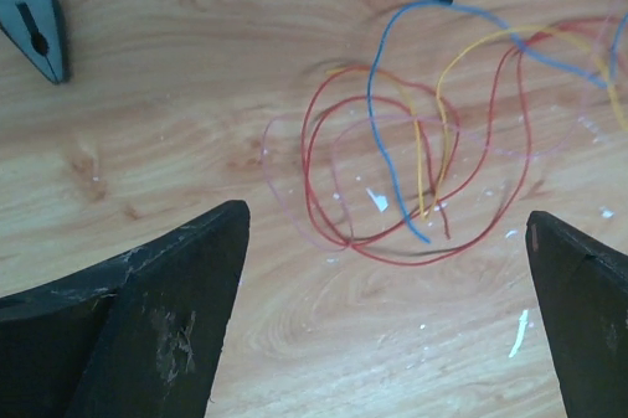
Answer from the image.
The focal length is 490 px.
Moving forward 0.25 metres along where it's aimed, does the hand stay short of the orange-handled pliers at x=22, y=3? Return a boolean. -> false
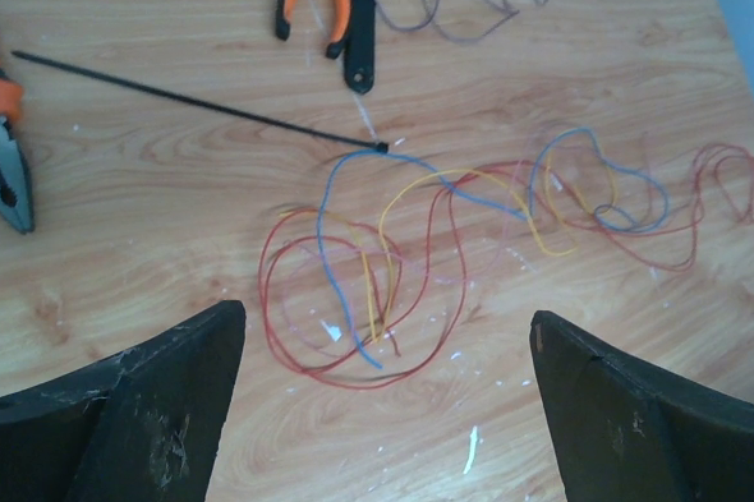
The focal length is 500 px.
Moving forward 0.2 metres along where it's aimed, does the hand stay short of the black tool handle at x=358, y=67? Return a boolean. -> true
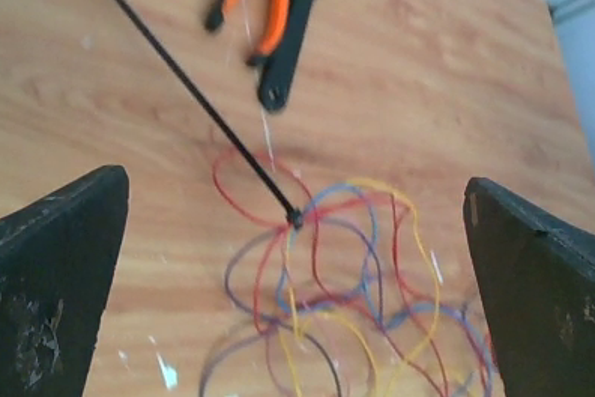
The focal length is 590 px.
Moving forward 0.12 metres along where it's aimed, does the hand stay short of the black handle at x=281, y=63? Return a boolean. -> true
